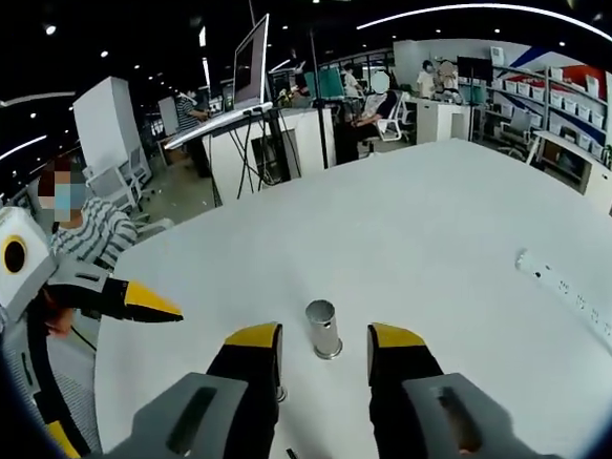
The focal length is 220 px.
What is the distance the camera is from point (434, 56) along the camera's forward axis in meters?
3.331

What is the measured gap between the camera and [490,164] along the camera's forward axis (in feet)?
1.538

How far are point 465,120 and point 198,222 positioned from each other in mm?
3889

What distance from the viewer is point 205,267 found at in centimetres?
29.3

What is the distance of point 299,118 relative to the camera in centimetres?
172.3

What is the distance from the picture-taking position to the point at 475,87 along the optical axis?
7.418 feet

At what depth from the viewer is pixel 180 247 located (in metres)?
0.344

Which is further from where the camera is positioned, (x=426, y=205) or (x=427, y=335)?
(x=426, y=205)

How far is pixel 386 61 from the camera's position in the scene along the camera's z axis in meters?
3.979

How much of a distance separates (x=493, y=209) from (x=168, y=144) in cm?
65.8

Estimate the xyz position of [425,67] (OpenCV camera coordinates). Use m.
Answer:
(2.410, -3.302, 3.131)

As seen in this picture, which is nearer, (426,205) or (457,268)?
(457,268)

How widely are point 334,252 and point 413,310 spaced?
0.409ft

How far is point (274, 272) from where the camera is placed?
0.269m

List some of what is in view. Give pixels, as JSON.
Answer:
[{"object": "white power strip", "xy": [565, 293]}]

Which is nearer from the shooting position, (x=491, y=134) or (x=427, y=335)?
(x=427, y=335)

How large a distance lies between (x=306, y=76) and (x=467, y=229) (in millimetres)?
1732

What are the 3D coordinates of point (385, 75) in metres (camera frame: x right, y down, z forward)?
(0.819, -1.610, 1.796)
